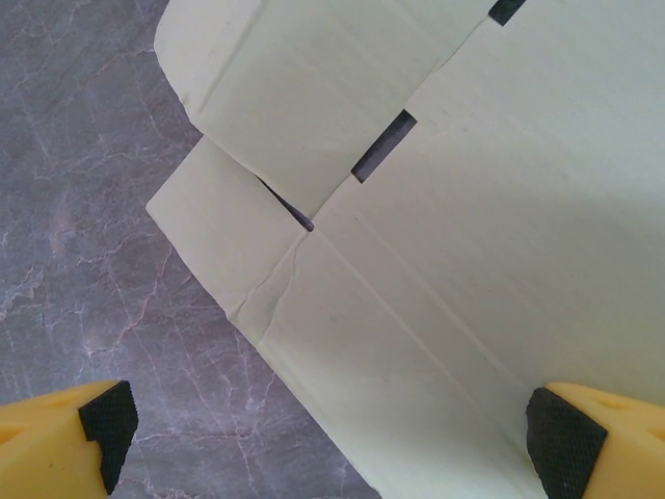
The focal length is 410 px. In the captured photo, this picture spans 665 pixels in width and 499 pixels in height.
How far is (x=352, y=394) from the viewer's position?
108 millimetres

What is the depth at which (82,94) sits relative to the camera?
0.456 feet

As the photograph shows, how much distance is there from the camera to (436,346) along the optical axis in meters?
0.10

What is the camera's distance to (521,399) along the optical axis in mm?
95

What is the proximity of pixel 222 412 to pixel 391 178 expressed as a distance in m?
0.09

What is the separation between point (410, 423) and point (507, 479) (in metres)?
0.03

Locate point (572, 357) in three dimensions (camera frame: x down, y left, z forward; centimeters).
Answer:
(2.3, -5.4, 8.9)

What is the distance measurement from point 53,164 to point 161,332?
0.07 m

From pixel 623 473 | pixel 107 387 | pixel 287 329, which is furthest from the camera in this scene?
pixel 287 329

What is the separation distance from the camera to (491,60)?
3.57 inches

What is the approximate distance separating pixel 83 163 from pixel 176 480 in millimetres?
115

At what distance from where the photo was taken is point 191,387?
0.13 metres

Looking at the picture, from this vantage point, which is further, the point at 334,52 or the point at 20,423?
the point at 334,52

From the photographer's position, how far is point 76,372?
15.3cm

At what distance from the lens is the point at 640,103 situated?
8.2 centimetres

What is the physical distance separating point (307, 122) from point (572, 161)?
0.199 ft

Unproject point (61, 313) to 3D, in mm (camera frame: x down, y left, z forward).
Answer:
(24, 100, 153)

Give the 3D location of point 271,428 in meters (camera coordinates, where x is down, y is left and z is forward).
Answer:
(0.054, 0.017, 0.123)

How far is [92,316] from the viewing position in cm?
14.7

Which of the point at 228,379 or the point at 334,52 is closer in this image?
the point at 334,52

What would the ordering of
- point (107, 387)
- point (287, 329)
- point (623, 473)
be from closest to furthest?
point (623, 473), point (107, 387), point (287, 329)

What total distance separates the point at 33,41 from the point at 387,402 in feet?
0.56

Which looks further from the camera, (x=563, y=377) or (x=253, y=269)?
(x=253, y=269)
